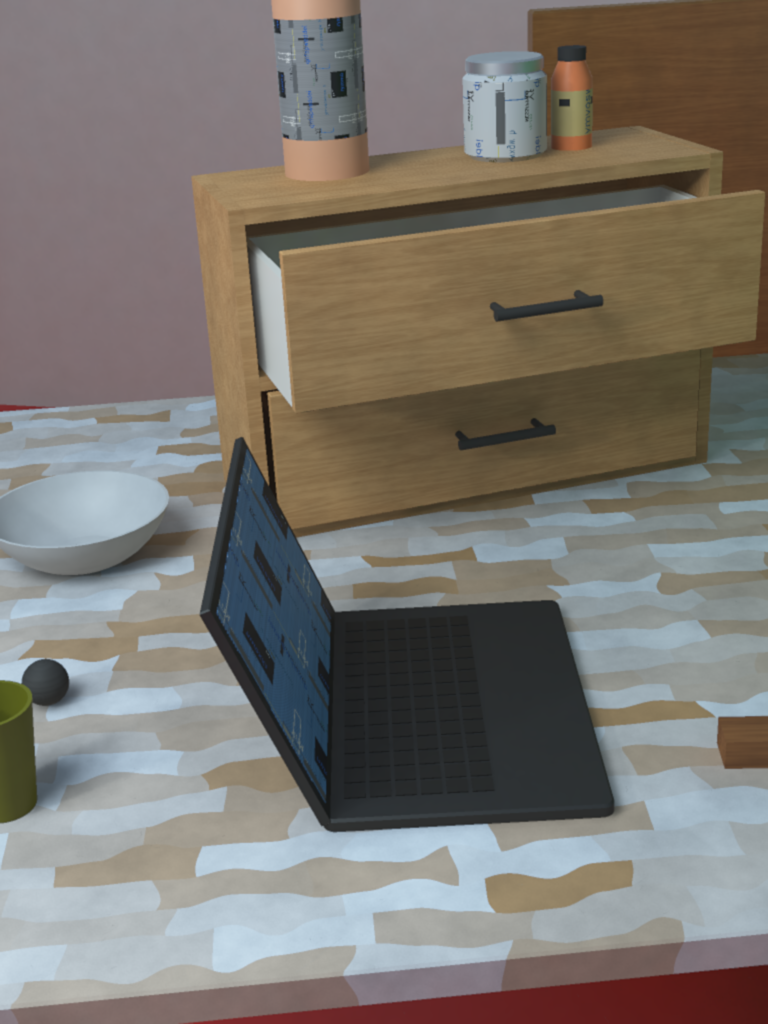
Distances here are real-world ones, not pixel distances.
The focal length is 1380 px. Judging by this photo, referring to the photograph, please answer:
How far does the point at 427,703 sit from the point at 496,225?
0.44 meters

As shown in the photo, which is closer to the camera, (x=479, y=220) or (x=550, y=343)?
(x=550, y=343)

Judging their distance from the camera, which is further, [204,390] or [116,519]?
[204,390]

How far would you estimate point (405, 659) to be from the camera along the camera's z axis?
46.99 inches

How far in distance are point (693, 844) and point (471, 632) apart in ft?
1.05

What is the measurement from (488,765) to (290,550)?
0.905ft

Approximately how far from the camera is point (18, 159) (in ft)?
13.77

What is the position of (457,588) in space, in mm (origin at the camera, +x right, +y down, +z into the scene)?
(71, 74, 1333)

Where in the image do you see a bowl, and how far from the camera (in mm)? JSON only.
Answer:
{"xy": [80, 520], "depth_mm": 1489}

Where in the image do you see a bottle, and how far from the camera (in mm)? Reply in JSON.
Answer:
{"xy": [571, 100], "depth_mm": 1458}

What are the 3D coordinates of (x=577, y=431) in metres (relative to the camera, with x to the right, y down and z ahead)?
(0.209, -0.087, 1.495)

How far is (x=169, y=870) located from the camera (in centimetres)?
97.5

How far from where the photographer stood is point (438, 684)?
115.4 centimetres

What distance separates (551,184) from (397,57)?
2.56m

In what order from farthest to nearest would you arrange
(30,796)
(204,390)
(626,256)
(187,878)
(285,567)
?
(204,390) > (626,256) > (285,567) > (30,796) > (187,878)

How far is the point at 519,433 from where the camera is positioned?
1.43 metres

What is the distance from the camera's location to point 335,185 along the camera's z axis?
54.25 inches

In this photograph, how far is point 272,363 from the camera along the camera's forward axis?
1.34m

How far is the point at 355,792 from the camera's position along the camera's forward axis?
1.02 metres
